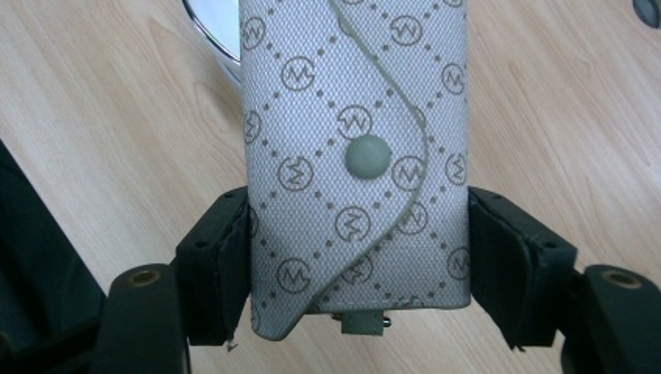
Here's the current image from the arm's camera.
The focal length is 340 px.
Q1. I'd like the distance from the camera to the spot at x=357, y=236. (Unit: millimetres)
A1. Approx. 71 millimetres.

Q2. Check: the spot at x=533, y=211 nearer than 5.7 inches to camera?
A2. Nope.

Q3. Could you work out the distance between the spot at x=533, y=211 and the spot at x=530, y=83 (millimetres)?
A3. Approx. 108 millimetres.

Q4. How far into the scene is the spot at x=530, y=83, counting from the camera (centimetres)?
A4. Approx. 28.5 centimetres.

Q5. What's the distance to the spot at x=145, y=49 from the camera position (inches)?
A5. Approx. 9.7 inches.

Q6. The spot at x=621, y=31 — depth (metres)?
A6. Approx. 0.299 metres.

